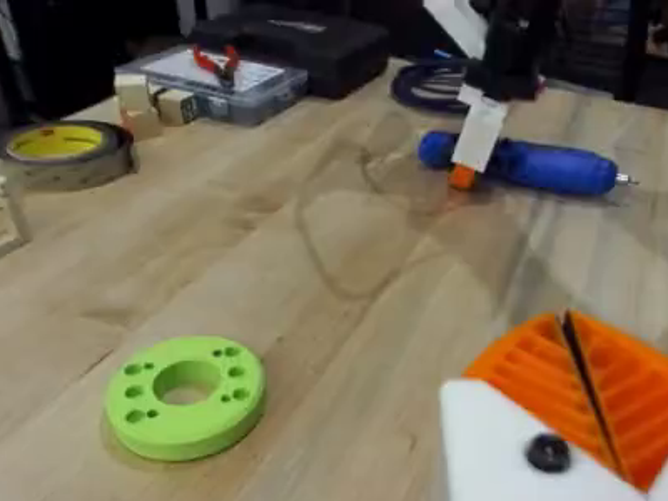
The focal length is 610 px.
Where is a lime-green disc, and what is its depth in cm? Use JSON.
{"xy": [174, 433], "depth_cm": 32.9}
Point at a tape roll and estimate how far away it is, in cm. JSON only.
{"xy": [62, 156], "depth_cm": 58.1}
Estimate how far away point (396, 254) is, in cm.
51.8
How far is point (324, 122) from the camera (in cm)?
73.6
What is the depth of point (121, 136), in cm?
60.2
